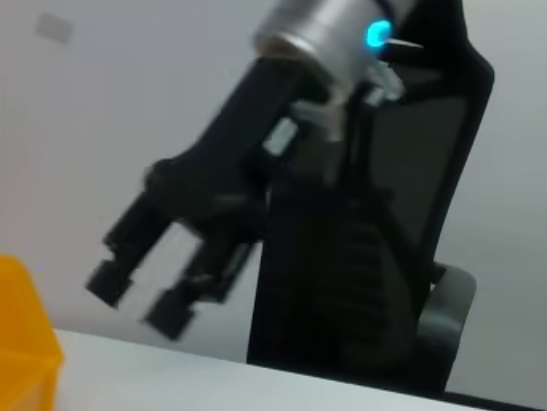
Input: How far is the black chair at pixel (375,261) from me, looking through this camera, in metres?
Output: 1.70
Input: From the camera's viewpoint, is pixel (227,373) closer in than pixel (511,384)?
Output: yep
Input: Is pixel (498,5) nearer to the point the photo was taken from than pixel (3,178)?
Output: nope
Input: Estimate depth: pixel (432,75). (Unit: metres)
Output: 1.72
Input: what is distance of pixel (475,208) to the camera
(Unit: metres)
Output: 2.56
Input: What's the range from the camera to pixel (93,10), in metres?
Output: 0.83
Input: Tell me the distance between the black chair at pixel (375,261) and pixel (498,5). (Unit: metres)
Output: 1.02
